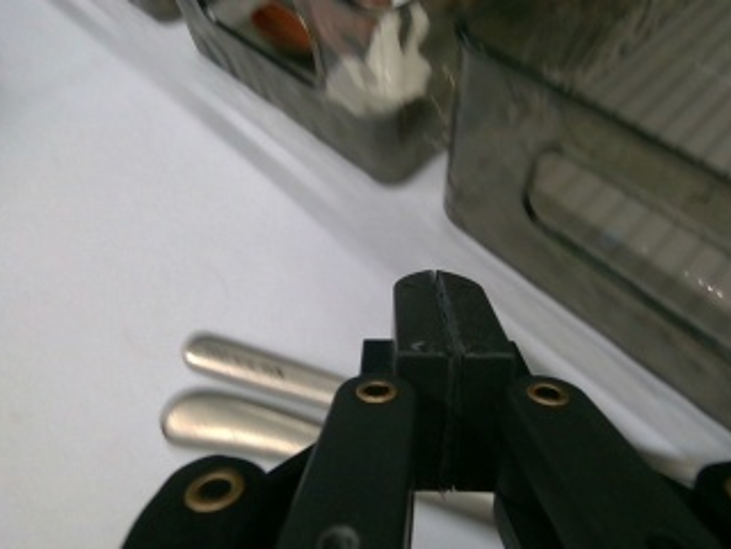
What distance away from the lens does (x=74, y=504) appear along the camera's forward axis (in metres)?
0.15

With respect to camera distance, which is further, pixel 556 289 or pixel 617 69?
pixel 617 69

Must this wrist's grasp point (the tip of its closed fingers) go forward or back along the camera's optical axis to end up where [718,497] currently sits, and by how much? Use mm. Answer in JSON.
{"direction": "back", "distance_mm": 58}

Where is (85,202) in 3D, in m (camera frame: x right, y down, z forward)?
(-0.120, -0.031, 0.215)

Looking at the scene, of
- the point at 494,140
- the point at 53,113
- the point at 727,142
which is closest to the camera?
the point at 494,140

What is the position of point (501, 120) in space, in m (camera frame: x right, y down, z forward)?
(0.037, -0.042, 0.133)

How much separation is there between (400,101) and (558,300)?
88 mm

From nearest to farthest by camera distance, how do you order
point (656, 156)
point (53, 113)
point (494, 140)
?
point (656, 156) → point (494, 140) → point (53, 113)

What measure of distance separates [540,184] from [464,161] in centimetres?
2.7

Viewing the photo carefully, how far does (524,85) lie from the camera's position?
0.12m

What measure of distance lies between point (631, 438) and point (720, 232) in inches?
2.84

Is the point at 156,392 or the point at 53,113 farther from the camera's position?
the point at 53,113

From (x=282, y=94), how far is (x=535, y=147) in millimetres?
128

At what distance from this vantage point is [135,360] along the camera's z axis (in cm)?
17.4

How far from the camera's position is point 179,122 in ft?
0.77

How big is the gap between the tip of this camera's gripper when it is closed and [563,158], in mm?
55

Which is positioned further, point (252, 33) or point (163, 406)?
point (252, 33)

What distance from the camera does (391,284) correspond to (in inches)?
7.08

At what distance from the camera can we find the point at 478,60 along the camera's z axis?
0.12 metres

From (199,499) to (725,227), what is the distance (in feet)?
0.36

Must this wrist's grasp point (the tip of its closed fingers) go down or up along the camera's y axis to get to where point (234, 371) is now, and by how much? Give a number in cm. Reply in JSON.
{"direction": "down", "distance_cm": 2.4}

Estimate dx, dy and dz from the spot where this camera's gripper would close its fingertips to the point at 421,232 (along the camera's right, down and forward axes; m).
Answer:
(0.009, -0.025, 0.079)

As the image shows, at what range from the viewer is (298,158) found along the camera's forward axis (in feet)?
0.71

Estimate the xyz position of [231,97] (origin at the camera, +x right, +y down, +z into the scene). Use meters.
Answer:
(-0.065, -0.086, 0.242)

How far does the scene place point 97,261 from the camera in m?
0.20

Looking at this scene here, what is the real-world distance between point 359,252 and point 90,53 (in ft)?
0.66

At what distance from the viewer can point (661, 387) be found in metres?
0.15
